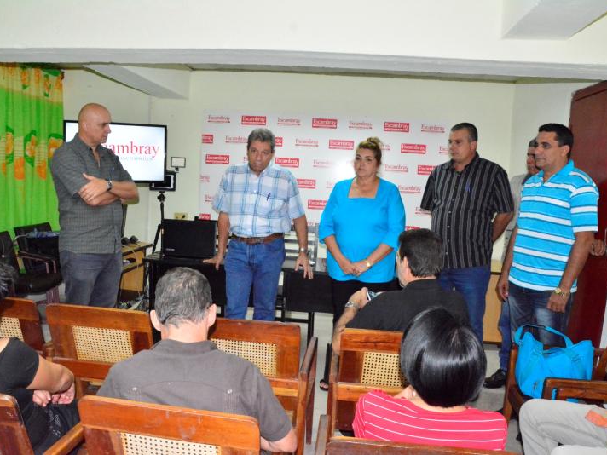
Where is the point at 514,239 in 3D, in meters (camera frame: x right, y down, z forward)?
(1.33, 0.08, 3.05)

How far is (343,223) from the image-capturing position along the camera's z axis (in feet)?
9.89

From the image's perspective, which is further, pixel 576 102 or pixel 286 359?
pixel 576 102

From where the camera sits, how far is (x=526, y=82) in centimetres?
528

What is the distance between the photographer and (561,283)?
2650mm

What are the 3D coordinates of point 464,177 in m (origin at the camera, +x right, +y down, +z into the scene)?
(1.05, -0.33, 3.15)

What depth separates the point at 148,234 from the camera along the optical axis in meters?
6.19

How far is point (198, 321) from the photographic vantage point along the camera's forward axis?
51.5 inches

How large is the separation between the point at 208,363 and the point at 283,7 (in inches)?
86.8

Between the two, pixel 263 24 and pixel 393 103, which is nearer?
pixel 263 24

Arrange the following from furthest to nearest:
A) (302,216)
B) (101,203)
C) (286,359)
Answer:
(302,216)
(101,203)
(286,359)

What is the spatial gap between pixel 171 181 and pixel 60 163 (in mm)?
3233

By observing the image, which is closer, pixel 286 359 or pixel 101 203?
pixel 286 359

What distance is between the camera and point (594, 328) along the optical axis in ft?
10.8

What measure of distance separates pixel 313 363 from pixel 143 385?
3.22ft

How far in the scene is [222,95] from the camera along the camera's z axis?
593 cm

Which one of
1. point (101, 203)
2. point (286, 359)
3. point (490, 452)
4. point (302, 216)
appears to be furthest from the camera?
point (302, 216)

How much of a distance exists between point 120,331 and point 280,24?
1893 mm

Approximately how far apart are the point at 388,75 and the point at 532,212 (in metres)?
3.42

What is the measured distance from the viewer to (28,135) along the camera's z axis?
511 cm

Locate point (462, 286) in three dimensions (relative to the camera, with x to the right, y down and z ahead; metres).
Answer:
(1.04, 0.39, 3.16)

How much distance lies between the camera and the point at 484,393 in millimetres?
3199

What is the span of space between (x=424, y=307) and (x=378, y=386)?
1.15ft
